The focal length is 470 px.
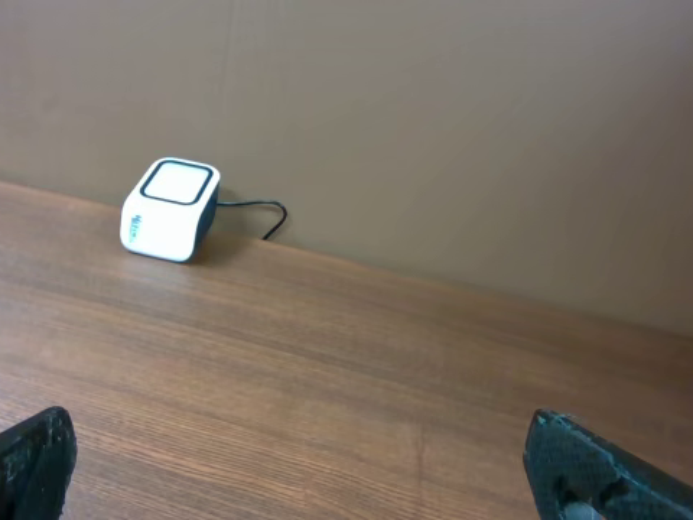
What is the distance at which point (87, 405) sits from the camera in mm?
317

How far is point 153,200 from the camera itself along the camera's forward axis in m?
0.518

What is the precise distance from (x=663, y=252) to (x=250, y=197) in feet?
1.772

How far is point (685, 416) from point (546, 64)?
1.289 feet

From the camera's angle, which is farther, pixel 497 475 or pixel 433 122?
pixel 433 122

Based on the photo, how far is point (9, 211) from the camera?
1.817ft

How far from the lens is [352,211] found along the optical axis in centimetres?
64.0

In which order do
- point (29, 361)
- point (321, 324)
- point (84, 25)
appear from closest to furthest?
point (29, 361) < point (321, 324) < point (84, 25)

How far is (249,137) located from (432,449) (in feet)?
1.429

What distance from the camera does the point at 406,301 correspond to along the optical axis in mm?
573

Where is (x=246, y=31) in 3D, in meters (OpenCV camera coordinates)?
(-0.122, -0.276, 0.553)

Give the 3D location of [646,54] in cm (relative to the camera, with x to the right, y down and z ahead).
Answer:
(32.5, -22.5, 54.3)

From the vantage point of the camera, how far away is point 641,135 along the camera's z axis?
22.74 inches

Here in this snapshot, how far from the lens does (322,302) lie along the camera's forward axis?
20.64 inches

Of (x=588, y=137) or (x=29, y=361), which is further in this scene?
(x=588, y=137)

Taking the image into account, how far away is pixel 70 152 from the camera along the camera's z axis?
0.629m

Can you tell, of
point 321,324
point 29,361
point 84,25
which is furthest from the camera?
point 84,25

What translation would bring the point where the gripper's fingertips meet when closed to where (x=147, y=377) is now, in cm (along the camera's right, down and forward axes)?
(-14.7, 5.8, 26.1)

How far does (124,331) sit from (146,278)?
0.100 m

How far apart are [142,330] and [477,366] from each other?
1.065 ft

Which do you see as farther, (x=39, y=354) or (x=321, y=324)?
(x=321, y=324)

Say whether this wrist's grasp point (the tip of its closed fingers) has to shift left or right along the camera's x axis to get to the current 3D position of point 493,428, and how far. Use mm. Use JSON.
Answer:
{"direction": "right", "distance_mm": 130}

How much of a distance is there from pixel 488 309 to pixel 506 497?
29.1cm

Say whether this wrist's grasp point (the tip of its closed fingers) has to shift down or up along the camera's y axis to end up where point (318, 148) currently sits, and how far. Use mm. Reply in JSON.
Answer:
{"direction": "up", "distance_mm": 180}

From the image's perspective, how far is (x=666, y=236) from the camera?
62.5cm

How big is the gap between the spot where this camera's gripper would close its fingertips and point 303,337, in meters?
0.367

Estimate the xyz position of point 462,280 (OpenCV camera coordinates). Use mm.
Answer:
(159, 29, 670)
